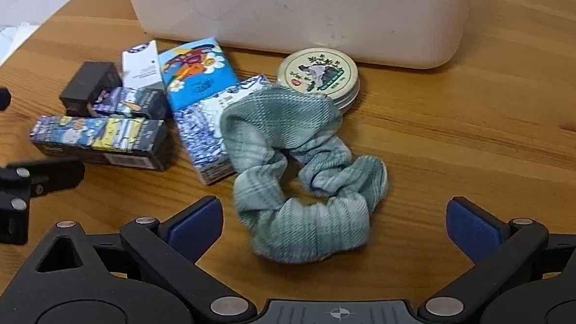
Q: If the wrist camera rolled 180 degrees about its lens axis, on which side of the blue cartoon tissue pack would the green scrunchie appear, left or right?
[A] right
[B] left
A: [B] left
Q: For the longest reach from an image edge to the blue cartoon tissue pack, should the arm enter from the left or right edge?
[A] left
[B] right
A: [B] right
